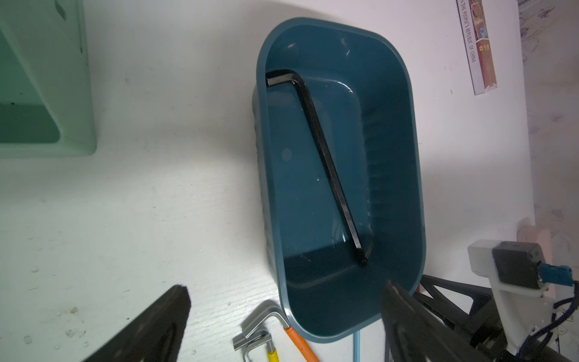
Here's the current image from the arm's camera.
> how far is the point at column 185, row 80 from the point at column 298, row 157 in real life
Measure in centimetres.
13.1 centimetres
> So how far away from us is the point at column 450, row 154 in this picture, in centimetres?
34.7 centimetres
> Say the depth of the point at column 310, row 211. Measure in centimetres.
23.2 centimetres
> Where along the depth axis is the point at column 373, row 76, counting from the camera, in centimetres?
22.7 centimetres
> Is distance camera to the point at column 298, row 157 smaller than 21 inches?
Yes
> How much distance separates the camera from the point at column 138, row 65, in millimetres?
174 millimetres
